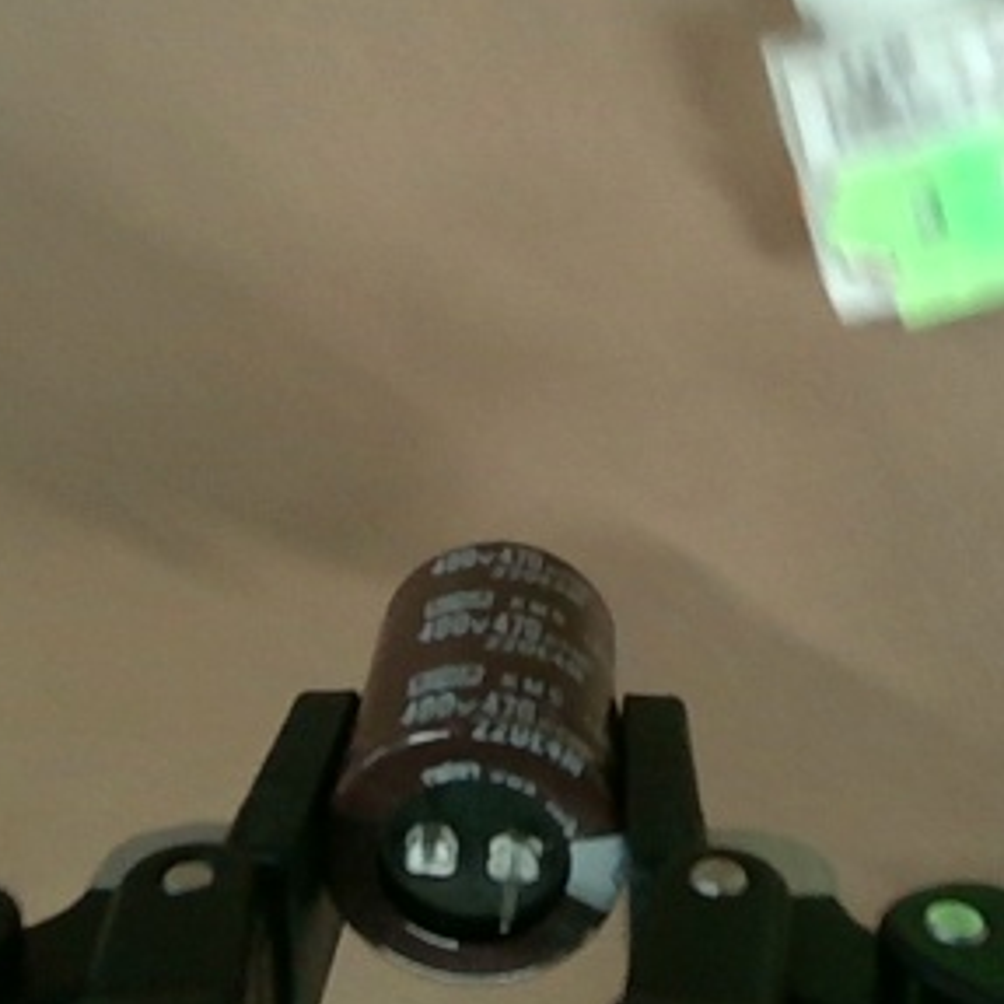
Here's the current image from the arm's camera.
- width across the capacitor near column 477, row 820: 2.7 cm
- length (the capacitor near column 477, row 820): 4.9 cm
